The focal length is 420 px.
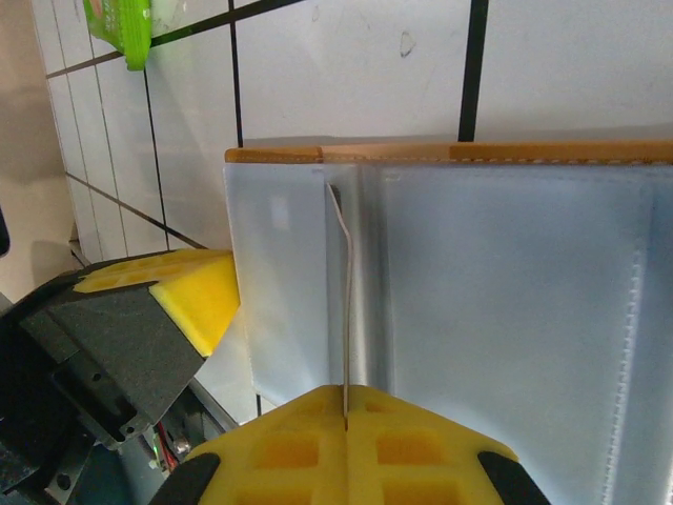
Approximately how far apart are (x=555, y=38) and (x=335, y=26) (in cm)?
6.0

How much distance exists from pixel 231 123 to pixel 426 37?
95 millimetres

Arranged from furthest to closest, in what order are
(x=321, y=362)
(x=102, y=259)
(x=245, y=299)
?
(x=102, y=259)
(x=245, y=299)
(x=321, y=362)

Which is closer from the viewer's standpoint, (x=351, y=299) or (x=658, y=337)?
(x=658, y=337)

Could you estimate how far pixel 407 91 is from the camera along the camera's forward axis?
9.9 cm

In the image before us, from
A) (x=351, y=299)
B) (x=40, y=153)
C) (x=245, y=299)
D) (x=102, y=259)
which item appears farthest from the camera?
(x=40, y=153)

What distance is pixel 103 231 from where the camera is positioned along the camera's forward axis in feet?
1.268

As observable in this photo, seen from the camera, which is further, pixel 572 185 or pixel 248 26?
pixel 248 26

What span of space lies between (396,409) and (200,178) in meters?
0.158

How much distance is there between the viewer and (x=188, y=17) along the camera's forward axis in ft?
0.563

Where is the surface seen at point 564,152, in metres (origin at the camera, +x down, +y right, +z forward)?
(-0.019, 0.041, 0.074)

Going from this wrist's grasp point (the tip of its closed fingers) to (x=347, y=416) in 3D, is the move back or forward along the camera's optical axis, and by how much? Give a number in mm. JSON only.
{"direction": "back", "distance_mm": 18}

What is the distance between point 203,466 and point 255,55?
13.0cm

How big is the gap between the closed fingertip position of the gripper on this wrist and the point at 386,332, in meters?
0.024

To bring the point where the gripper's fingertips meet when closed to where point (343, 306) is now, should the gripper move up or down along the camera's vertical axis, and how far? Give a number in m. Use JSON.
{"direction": "up", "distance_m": 0.020}

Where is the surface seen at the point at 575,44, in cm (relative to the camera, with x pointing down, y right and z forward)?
(-3.6, 4.1, 7.1)

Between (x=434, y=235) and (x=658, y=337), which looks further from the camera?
(x=434, y=235)

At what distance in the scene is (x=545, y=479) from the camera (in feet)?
0.279

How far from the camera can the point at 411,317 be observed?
10.1 centimetres

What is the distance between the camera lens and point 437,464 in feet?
0.207

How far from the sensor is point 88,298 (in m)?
0.140

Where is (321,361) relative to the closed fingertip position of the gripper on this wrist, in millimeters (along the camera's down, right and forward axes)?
(-1, -7, 42)

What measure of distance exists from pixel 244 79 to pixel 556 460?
0.147 meters

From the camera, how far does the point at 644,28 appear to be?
0.064 meters

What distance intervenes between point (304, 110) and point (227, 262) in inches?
2.74

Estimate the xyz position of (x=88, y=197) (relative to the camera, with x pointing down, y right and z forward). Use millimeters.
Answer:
(-59, -243, 405)

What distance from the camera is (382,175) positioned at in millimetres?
99
